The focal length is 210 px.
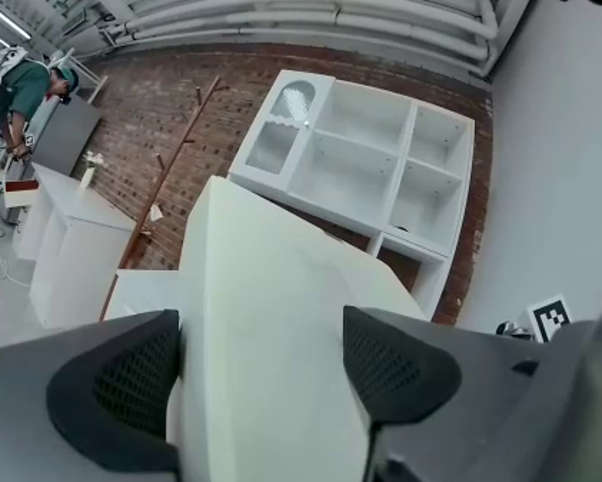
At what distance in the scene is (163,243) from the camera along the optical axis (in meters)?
1.286

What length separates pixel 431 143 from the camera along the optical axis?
1.064m

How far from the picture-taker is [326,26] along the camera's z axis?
3.548ft

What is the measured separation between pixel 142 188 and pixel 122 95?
1.443 meters

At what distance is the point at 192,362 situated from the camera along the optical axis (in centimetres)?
6.9

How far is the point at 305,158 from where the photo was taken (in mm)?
943

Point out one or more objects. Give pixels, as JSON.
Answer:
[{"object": "board", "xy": [272, 378]}]

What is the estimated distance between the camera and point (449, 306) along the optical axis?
1.035m

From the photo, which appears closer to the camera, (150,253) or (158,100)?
(150,253)

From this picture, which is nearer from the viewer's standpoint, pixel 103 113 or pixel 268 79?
pixel 268 79

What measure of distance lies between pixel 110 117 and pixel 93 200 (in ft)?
4.074

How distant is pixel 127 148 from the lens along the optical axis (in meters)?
1.437

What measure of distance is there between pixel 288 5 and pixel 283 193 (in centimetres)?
141.2

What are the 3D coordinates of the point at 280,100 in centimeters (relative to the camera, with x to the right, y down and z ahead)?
(-8.0, -69.1, 92.7)

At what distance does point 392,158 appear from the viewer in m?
0.878

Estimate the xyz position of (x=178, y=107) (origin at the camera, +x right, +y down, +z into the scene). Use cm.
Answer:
(-101.4, -110.6, 139.9)

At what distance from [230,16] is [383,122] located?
1.516m

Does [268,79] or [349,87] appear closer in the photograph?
[349,87]
